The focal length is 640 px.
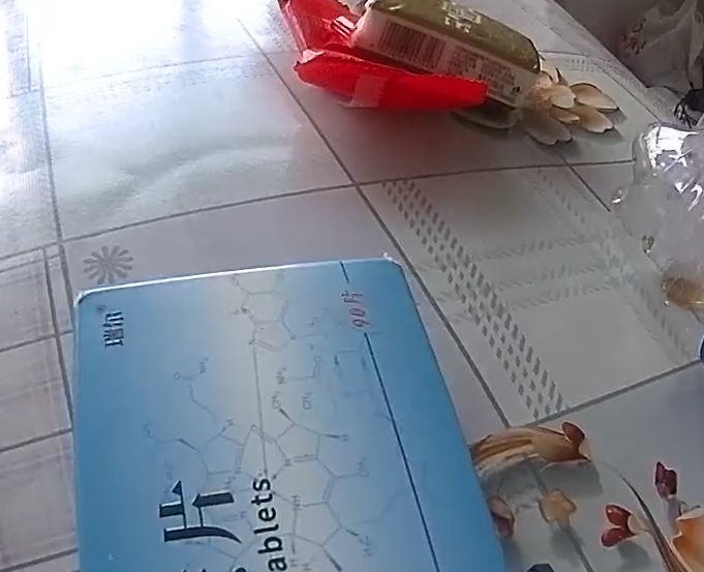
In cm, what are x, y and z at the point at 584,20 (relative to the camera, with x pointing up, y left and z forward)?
(63.7, -53.0, 131.9)

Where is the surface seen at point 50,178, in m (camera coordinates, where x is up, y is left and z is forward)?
(0.040, 0.100, 0.196)

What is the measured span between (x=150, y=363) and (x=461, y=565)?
6.3cm

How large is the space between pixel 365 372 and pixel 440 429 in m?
0.017

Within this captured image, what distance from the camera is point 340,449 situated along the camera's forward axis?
10.2 centimetres

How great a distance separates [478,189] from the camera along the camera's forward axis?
0.226 metres

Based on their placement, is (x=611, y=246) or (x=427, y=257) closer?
(x=427, y=257)

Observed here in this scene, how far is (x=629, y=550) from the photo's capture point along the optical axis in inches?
5.42

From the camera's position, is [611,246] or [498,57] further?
[498,57]

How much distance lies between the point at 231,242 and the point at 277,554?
0.374ft

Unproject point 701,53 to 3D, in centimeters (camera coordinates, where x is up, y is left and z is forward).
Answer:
(62.2, -85.6, 134.4)

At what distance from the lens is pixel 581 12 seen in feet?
4.273

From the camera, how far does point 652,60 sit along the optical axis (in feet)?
4.399

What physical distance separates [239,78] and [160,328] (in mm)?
171

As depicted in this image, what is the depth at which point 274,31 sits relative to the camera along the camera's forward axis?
0.291 meters

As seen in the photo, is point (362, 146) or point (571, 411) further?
point (362, 146)

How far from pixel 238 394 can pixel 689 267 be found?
0.442ft

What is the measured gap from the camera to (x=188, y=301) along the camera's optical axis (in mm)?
119

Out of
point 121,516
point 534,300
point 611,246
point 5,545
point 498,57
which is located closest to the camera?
point 121,516

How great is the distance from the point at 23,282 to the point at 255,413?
3.95 inches

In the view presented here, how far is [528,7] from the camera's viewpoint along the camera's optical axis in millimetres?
389

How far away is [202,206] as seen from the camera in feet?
0.640

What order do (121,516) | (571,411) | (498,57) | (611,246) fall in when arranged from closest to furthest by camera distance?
(121,516) → (571,411) → (611,246) → (498,57)
